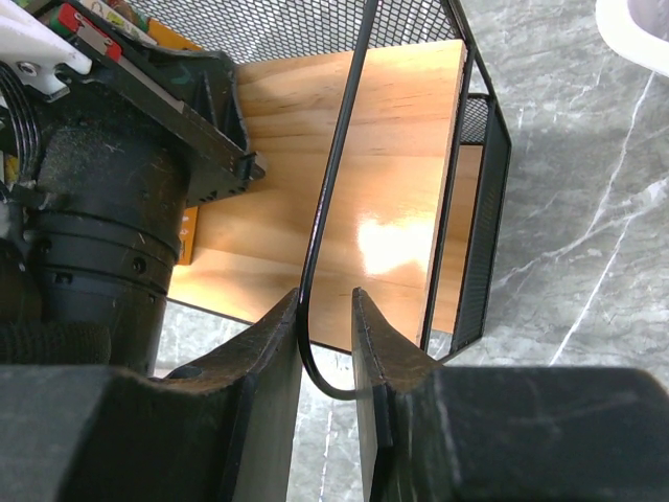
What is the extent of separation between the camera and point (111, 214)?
0.138 metres

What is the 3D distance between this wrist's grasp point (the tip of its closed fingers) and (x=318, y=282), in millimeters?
59

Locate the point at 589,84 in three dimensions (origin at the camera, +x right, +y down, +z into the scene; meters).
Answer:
(0.185, -0.123, 0.304)

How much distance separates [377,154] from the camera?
198mm

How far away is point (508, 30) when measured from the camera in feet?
1.097

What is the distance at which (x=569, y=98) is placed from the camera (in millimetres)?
310

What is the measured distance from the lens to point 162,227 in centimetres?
15.3

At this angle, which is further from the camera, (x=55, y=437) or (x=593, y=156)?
(x=593, y=156)

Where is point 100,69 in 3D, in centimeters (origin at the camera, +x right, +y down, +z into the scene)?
(-7.8, -5.8, 13.1)

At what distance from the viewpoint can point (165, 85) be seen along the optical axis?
0.502 feet

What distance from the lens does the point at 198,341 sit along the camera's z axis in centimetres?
47.9

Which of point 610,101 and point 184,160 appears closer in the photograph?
point 184,160

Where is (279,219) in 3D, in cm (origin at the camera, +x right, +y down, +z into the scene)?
(-3.4, -1.6, 22.4)

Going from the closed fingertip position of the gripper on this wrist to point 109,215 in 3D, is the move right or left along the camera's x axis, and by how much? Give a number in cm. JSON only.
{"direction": "left", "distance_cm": 7.3}

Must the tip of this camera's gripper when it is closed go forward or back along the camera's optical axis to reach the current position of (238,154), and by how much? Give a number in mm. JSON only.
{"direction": "forward", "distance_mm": 36}

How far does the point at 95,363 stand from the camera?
4.79 inches

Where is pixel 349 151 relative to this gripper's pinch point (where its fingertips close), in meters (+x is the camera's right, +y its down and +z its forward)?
(0.009, -0.067, 0.056)

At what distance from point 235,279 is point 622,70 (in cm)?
30.9

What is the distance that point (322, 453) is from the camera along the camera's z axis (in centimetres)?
39.1

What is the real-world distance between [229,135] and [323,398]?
0.273 metres

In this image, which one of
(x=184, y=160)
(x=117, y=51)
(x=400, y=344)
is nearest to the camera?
(x=400, y=344)

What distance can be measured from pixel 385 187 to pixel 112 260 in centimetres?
11.8

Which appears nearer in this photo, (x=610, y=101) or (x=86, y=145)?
(x=86, y=145)

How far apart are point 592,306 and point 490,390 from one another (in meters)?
0.313

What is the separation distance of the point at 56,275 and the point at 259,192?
0.394 feet

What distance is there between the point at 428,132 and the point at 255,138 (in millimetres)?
103

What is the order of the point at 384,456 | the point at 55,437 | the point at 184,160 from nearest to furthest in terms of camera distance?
the point at 55,437
the point at 384,456
the point at 184,160
